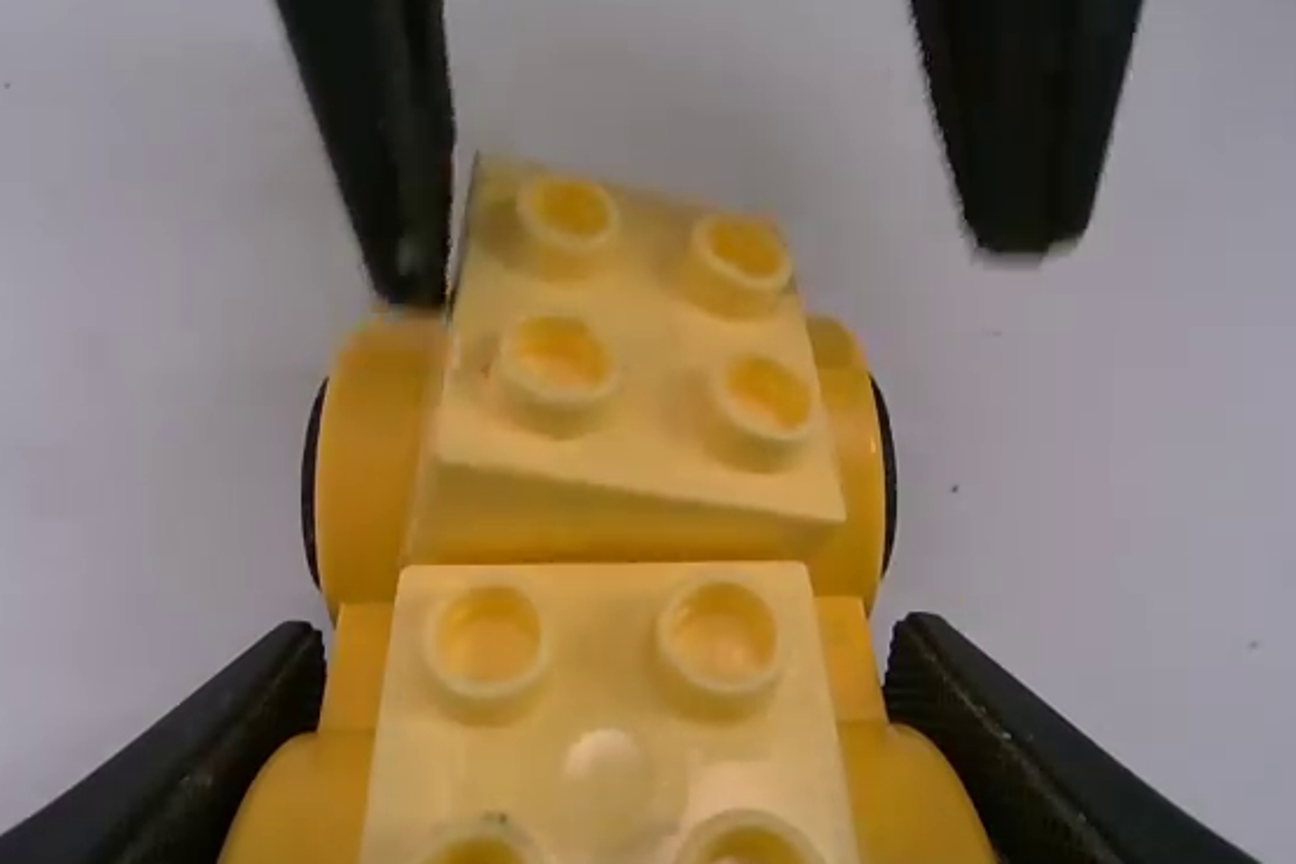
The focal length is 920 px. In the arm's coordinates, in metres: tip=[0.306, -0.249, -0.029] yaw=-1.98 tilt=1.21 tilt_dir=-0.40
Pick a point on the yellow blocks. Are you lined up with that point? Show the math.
Yellow blocks: pixel (612, 774)
Where the gripper would land if lowered vertically: (615, 671)
Error right in the picture ≈ 0.000 m
Error up in the picture ≈ -0.021 m
Picture right, in the arm's axes = (cos(yaw), sin(yaw)) = (cos(-1.98), sin(-1.98)) = (-0.398, -0.917)
Picture up, in the arm's axes = (-sin(yaw), cos(yaw)) = (0.917, -0.398)
Move = error right × picture right + error up × picture up = 0.000 × (-0.398, -0.917) + (-0.021) × (0.917, -0.398) = (-0.019, 0.008) m
Goal = tip + move = (0.306, -0.249) + (-0.019, 0.008) = (0.287, -0.241) m
Length of the move = √((-0.019)² + 0.008²) = 0.021 m
Lined up (within 0.02 m)? 0.021 ≥ 0.02, so no
